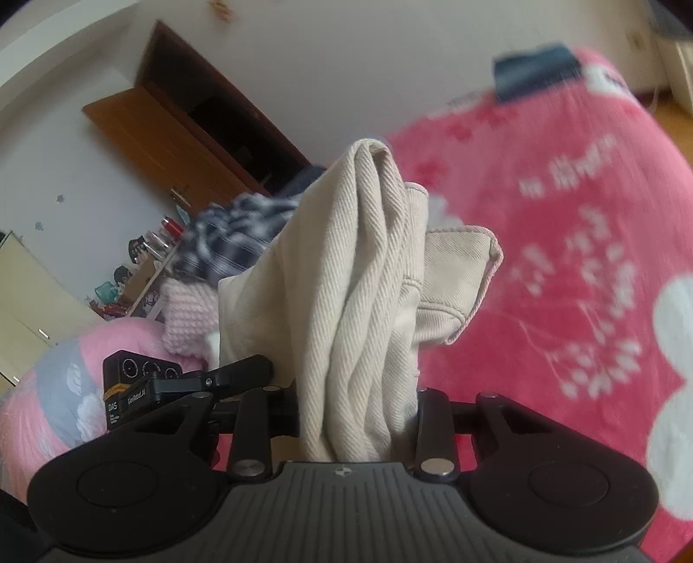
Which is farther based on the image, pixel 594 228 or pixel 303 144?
pixel 303 144

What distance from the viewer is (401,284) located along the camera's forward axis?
97 mm

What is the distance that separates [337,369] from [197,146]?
2789mm

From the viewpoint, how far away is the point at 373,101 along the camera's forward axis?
1.52 meters

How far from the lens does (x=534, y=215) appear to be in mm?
325

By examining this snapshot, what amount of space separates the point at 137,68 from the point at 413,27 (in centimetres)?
211.6

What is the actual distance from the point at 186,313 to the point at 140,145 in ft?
7.26

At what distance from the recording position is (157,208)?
7.018ft

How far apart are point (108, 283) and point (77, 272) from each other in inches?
10.97

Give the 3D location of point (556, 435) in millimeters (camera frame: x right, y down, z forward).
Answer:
(52, 34, 60)

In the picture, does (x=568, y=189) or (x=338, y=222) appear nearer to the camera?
(x=338, y=222)

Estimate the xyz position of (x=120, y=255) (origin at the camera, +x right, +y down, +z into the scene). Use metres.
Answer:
(-1.646, -0.289, 1.943)

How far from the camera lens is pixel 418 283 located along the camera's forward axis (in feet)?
0.33

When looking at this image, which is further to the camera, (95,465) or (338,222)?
(338,222)

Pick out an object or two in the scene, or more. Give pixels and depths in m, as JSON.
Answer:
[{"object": "checked garment", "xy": [230, 238], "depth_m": 0.496}, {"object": "pink knit", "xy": [191, 321], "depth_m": 0.477}, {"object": "wooden door", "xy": [182, 130], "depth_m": 2.192}]

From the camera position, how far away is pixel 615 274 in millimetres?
211

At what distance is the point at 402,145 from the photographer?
797 mm

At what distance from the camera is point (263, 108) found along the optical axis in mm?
1771
